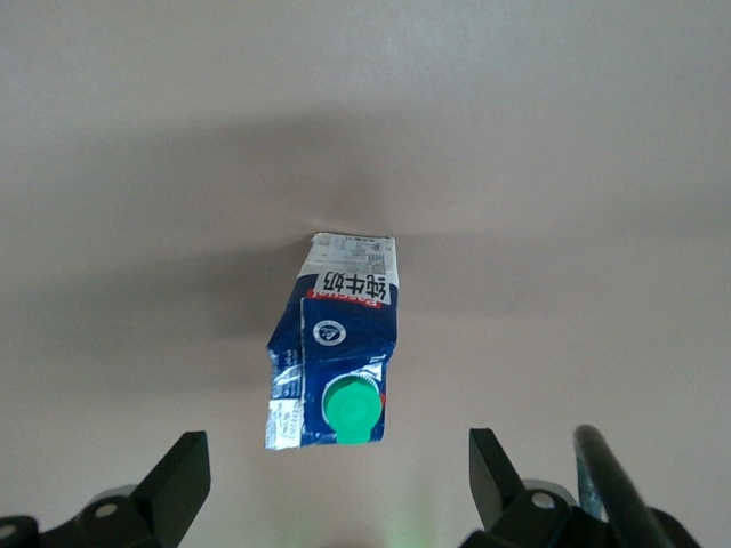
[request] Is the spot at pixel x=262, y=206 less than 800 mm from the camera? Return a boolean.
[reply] true
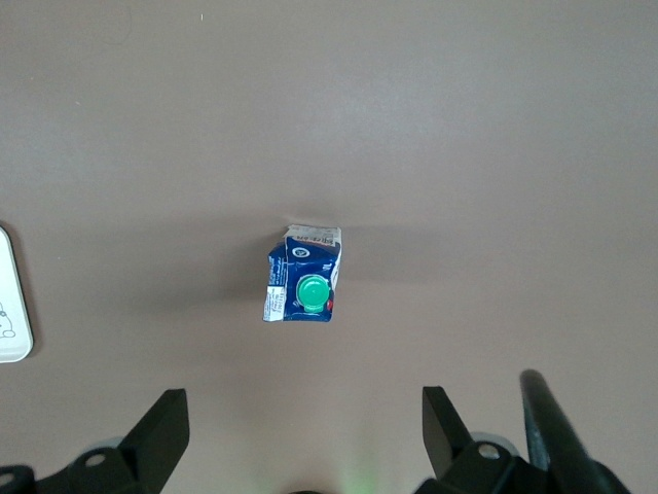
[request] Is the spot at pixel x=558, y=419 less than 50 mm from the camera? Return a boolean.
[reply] false
